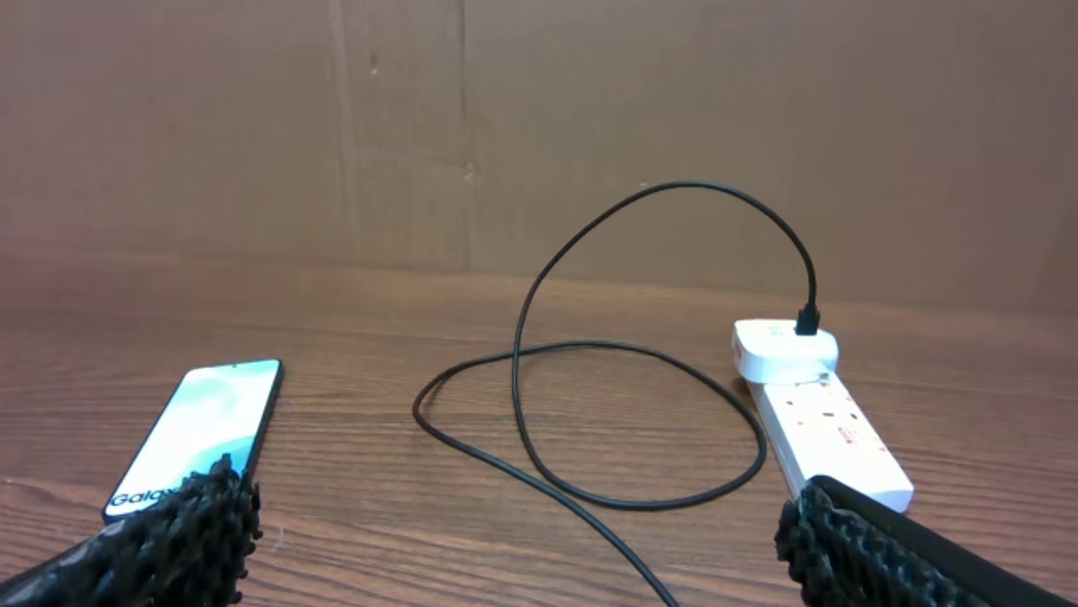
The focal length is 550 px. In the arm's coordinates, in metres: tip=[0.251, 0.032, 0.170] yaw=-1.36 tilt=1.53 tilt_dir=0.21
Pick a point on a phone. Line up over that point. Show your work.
Phone: at (211, 424)
Going straight down, the gripper lands: below the image
Error right in the image ≈ -0.227 m
Error up in the image ≈ 0.230 m
Image right, in the arm's axes = (cos(yaw), sin(yaw)) = (cos(-1.36), sin(-1.36)) = (0.209, -0.978)
Image up, in the arm's axes = (-sin(yaw), cos(yaw)) = (0.978, 0.209)
Move = error right × image right + error up × image up = -0.227 × (0.209, -0.978) + 0.230 × (0.978, 0.209) = (0.177, 0.270) m
Goal = tip + move = (0.251, 0.032) + (0.177, 0.270) = (0.428, 0.302) m
Distance to move = √(0.177² + 0.270²) = 0.323 m
Lined up to begin with (within 0.02 m)? 0.323 ≥ 0.02, so no
